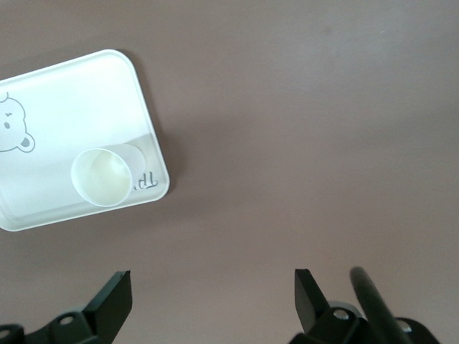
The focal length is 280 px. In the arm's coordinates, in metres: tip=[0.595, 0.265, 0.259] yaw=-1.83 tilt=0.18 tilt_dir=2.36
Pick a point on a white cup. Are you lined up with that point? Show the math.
White cup: pixel (105, 172)
Where the gripper would land: (237, 166)
Error right in the image ≈ -0.201 m
Error up in the image ≈ -0.009 m
Image right, in the arm's axes = (cos(yaw), sin(yaw)) = (cos(-1.83), sin(-1.83)) = (-0.256, -0.967)
Image up, in the arm's axes = (-sin(yaw), cos(yaw)) = (0.967, -0.256)
Move = error right * image right + error up * image up = -0.201 * (-0.256, -0.967) + (-0.009) * (0.967, -0.256) = (0.043, 0.197) m
Goal = tip + move = (0.595, 0.265) + (0.043, 0.197) = (0.638, 0.462) m
Length of the move = sqrt(0.043^2 + 0.197^2) = 0.202 m
Lined up (within 0.02 m)? 0.202 >= 0.02, so no
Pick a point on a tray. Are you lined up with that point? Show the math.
Tray: pixel (64, 109)
Where the gripper would land: (237, 166)
Error right in the image ≈ -0.252 m
Error up in the image ≈ 0.086 m
Image right, in the arm's axes = (cos(yaw), sin(yaw)) = (cos(-1.83), sin(-1.83)) = (-0.256, -0.967)
Image up, in the arm's axes = (-sin(yaw), cos(yaw)) = (0.967, -0.256)
Move = error right * image right + error up * image up = -0.252 * (-0.256, -0.967) + 0.086 * (0.967, -0.256) = (0.148, 0.222) m
Goal = tip + move = (0.595, 0.265) + (0.148, 0.222) = (0.743, 0.487) m
Length of the move = sqrt(0.148^2 + 0.222^2) = 0.267 m
Lined up (within 0.02 m)? 0.267 >= 0.02, so no
